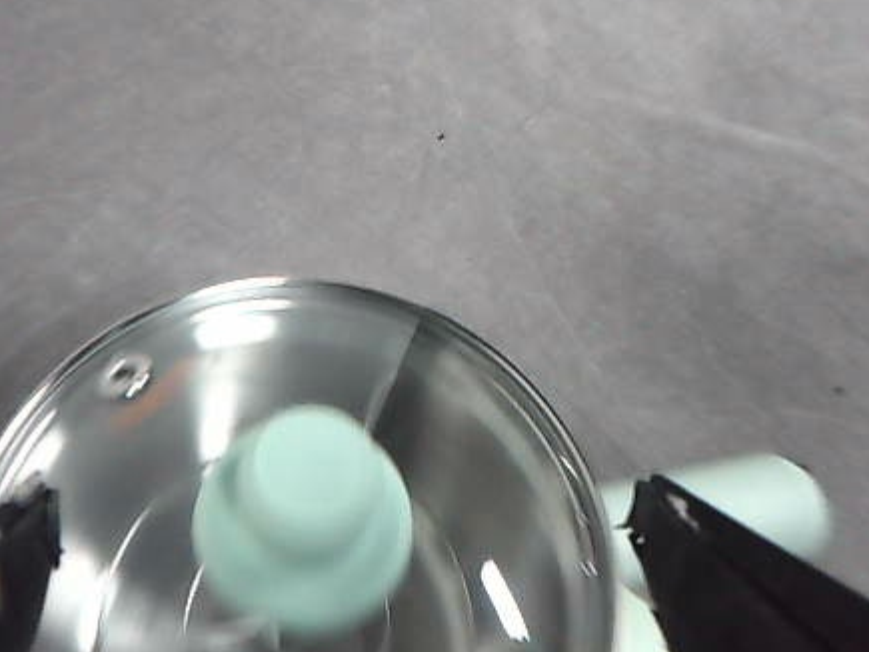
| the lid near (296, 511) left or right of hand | Left. |
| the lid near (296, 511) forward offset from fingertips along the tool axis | 2.2 in. |
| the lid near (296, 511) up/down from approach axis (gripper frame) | 1.5 in down. |
